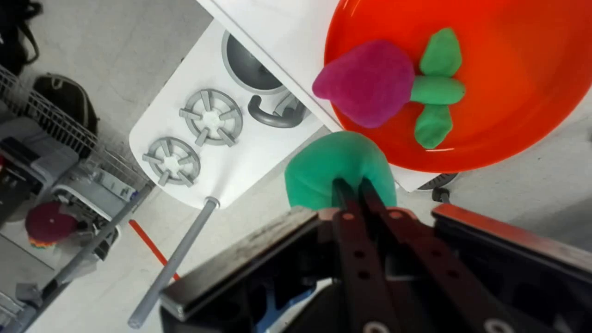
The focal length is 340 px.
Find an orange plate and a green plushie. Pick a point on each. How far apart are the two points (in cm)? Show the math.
Orange plate: pixel (525, 72), depth ≈ 25.0 cm
Green plushie: pixel (344, 156), depth ≈ 16.9 cm
Gap across the image ≈ 15.8 cm
Depth gap = 25.0 − 16.9 = 8.1 cm
Total distance = √(gap across the image² + depth gap²) = √(15.8² + 8.1²) = 17.8 cm
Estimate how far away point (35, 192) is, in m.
1.160
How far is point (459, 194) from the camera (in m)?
1.236
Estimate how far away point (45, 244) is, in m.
1.191
